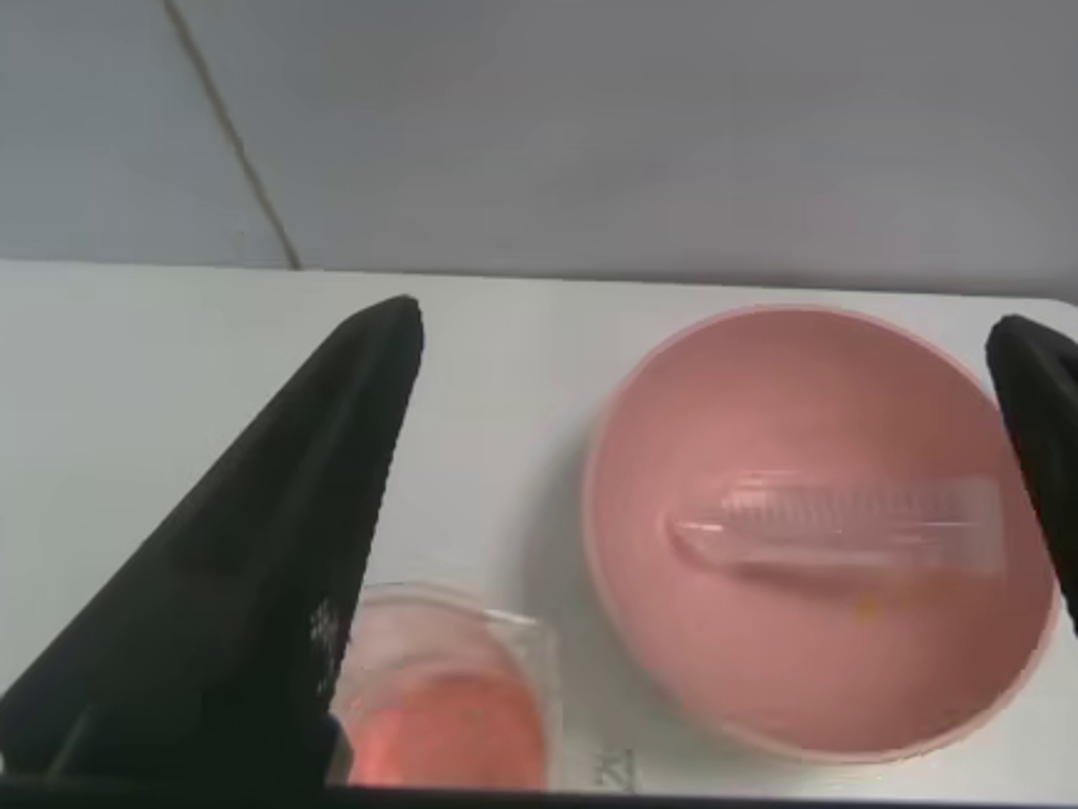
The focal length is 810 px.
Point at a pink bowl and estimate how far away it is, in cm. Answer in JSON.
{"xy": [837, 675], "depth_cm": 28.0}
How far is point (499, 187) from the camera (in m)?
0.33
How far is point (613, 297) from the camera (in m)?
0.37
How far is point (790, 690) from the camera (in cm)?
27.7
